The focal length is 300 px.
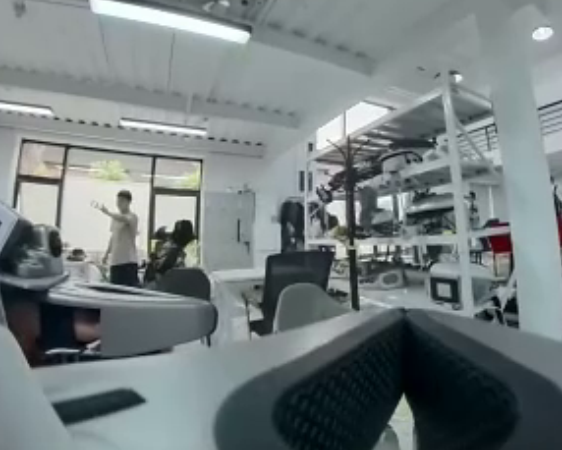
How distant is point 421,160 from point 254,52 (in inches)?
78.21

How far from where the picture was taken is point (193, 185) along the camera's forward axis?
5609 millimetres

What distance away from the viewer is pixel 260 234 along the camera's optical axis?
5.67 meters

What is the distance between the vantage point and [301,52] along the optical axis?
233.6 cm

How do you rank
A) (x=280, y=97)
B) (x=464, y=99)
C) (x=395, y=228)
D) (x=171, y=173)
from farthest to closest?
(x=171, y=173), (x=280, y=97), (x=395, y=228), (x=464, y=99)

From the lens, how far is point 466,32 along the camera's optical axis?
1603 mm

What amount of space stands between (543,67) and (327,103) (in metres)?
5.58

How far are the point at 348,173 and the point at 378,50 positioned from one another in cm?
147.0

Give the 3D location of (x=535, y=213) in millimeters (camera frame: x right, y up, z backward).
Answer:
(1318, 0, -1193)

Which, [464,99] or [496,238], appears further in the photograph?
[496,238]

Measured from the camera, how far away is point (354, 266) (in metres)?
1.84

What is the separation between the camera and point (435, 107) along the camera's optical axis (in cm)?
146.7

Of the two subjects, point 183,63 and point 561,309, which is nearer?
point 561,309

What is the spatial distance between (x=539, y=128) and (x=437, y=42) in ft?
3.68

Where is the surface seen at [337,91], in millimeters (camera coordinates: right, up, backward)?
(586, 1577, -3297)

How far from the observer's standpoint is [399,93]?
214.18 inches

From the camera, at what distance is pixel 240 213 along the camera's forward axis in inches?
221.00

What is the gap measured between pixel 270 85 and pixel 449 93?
8.235 feet

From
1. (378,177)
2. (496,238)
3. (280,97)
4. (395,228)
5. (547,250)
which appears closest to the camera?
(547,250)

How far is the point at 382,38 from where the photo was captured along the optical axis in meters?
2.18

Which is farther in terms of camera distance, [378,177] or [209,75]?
[209,75]

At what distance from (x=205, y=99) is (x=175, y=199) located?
2.20 metres

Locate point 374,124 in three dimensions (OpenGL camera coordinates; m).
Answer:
(0.602, 0.676, -1.876)
